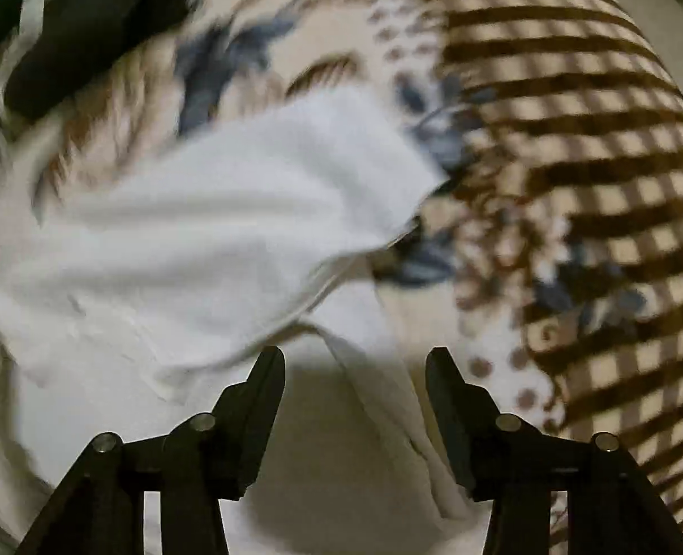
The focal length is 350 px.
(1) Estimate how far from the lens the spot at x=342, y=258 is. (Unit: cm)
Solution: about 14.2 cm
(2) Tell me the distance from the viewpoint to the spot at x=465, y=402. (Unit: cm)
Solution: about 8.2 cm
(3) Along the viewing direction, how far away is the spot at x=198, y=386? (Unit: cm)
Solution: about 15.1 cm
